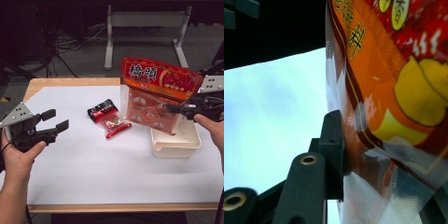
Determine whether pixel (x=242, y=160) is positioned at a distance of less than 20 cm from the camera. Return a boolean.
False

please estimate depth for pixel (x=256, y=90)
Roughly is fine.
Approximately 51 cm.

How far off is pixel (x=325, y=110) from whoever took this picture? Roughly is fine.
Around 46 cm.

Give the depth of pixel (x=320, y=173) relative to the camera. Roughly is fine.
Somewhere near 7 cm.

Depth-wise, pixel (x=261, y=160) or pixel (x=274, y=88): which comes first?
pixel (x=261, y=160)

Can you tell how far pixel (x=321, y=60) is from the camera? Roughly is fine.
61 cm or so.

